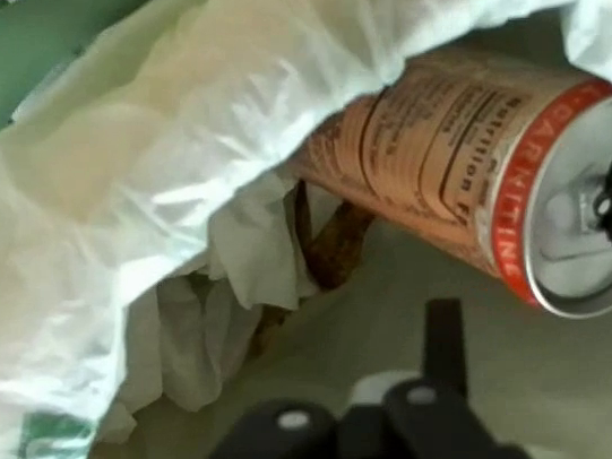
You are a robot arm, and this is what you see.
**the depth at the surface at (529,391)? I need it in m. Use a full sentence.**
The surface at (529,391) lies at roughly 0.253 meters from the camera.

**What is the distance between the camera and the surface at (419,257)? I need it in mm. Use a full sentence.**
The z-distance from the camera to the surface at (419,257) is 322 millimeters.

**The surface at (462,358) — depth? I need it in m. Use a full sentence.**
The surface at (462,358) sits 0.137 meters from the camera.

